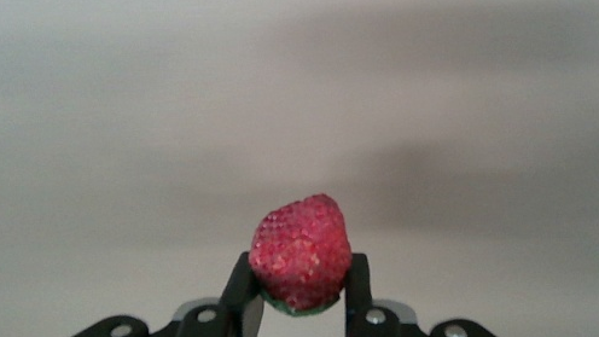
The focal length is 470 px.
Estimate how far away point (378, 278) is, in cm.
24.7
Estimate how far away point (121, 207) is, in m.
0.24
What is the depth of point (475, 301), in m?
0.25
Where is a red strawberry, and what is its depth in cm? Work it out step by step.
Location: (300, 253)
Opposite edges: (284, 207), (321, 309)
Span in the image = √((321 - 284)² + (309 - 207)²) = 109 px
True span ≈ 3.3 cm
Depth = focal length · true span / span in the image = 470 · 3.3 / 109 = 14.2 cm
